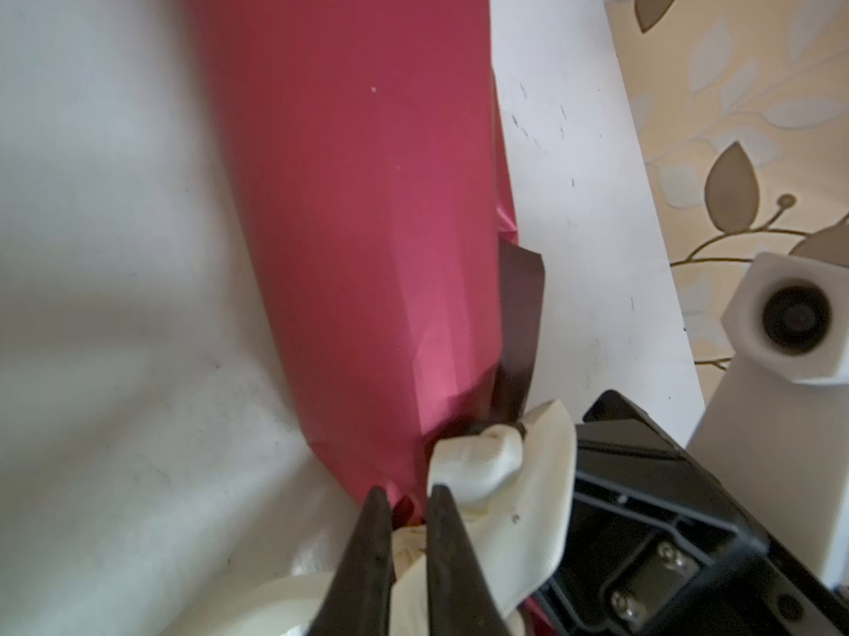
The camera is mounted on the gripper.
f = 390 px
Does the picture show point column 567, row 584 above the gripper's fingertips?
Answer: No.
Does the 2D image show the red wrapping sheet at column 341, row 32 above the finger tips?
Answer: Yes.
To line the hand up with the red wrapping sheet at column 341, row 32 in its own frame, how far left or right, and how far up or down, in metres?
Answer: Left: 0.016 metres / up: 0.097 metres.
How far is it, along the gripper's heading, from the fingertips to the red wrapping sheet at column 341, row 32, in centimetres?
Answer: 5.0 centimetres.
